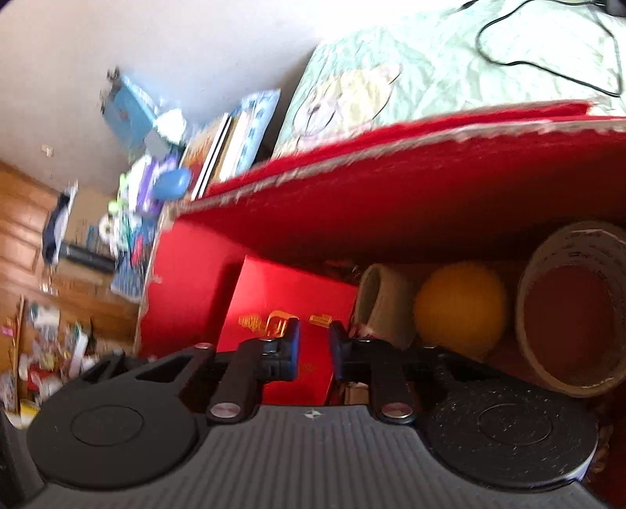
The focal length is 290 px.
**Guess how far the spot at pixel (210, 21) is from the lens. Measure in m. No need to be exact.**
0.37 metres

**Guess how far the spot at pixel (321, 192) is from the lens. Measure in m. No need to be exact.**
0.12 metres

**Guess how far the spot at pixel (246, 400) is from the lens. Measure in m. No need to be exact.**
0.06 metres

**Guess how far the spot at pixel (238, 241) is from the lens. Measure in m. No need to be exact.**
0.22 metres

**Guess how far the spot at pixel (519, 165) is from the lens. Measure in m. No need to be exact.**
0.08 metres

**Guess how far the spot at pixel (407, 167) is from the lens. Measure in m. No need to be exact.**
0.10 metres

